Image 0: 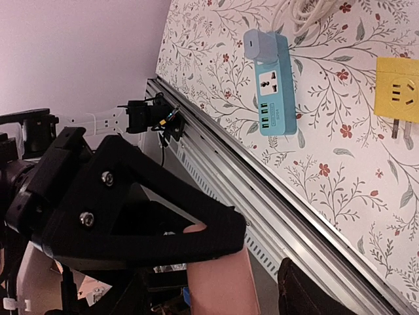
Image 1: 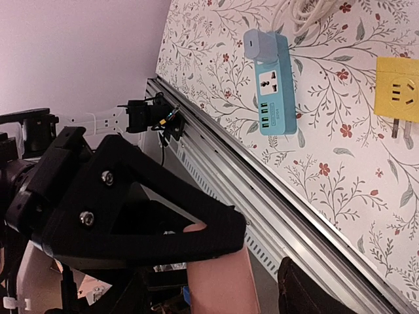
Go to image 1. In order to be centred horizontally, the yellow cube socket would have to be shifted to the left.
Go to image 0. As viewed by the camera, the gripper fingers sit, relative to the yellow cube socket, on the left.
